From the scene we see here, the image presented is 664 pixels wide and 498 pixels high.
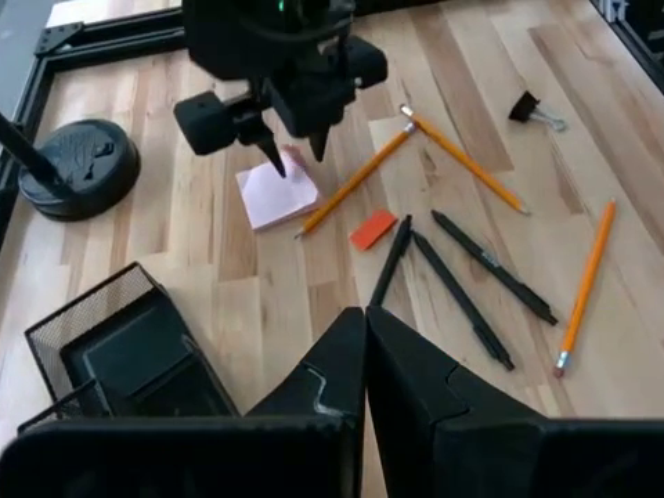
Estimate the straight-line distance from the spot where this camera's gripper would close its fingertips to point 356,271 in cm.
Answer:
30.2

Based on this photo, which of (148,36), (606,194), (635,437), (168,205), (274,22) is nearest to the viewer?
(635,437)

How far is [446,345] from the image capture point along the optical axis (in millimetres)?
367

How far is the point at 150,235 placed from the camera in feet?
1.507

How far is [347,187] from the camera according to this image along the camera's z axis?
1.497ft

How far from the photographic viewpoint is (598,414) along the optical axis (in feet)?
1.071

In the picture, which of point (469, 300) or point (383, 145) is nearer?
point (469, 300)

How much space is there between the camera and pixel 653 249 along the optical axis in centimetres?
38.8

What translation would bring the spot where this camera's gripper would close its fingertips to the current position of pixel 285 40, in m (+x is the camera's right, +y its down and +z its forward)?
(-0.040, -0.155, 0.180)

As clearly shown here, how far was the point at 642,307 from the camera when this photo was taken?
14.28 inches

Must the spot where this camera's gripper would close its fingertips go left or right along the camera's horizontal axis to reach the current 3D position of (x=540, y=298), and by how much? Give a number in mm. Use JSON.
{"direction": "right", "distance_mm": 163}

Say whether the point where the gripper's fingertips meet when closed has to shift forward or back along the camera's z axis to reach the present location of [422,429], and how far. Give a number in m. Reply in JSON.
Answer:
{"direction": "back", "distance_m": 0.048}

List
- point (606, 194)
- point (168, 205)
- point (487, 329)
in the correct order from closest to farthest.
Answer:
point (487, 329)
point (606, 194)
point (168, 205)

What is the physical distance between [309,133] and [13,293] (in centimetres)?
33.7

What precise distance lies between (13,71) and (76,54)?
209.0cm

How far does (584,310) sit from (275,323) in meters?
0.258

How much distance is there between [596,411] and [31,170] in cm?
57.4

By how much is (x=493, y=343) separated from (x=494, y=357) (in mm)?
11

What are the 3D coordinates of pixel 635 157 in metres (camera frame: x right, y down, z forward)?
(0.300, -0.091, 0.441)

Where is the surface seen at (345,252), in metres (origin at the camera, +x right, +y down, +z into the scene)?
(0.012, 0.003, 0.423)

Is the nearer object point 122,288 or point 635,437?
point 635,437

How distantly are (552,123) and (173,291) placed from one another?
1.391 ft

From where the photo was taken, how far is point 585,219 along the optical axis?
16.19 inches

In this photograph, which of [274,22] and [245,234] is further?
[245,234]

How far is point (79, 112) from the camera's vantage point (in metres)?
0.575

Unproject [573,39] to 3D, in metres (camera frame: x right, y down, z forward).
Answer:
(0.294, -0.255, 0.543)

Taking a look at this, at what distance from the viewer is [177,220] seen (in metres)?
0.466
